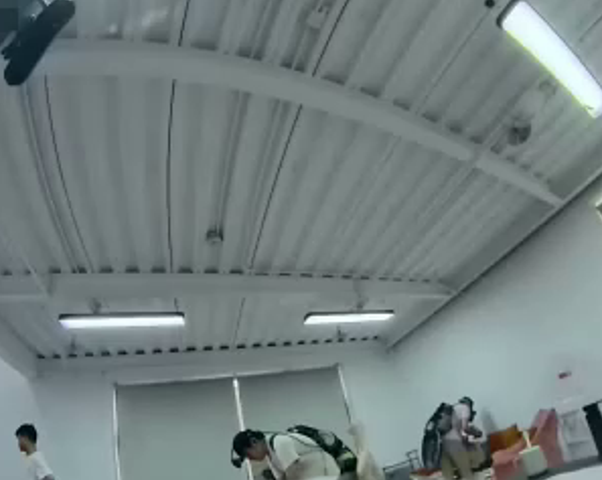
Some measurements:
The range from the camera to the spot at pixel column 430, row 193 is 2.62 m.
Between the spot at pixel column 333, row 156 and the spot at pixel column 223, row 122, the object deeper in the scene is the spot at pixel column 333, row 156.
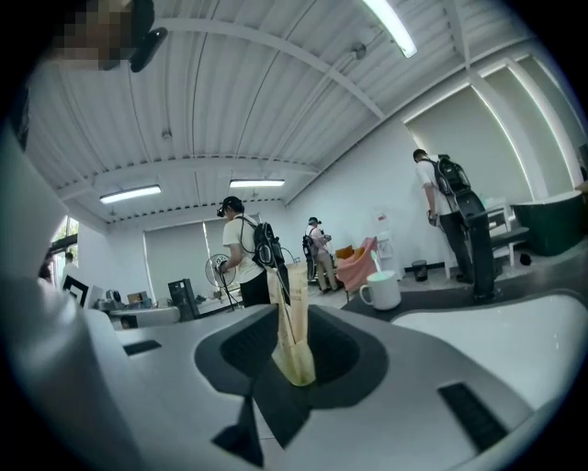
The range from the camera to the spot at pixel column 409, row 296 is 0.33 m.
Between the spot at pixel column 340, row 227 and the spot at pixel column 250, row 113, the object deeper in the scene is the spot at pixel column 340, row 227.
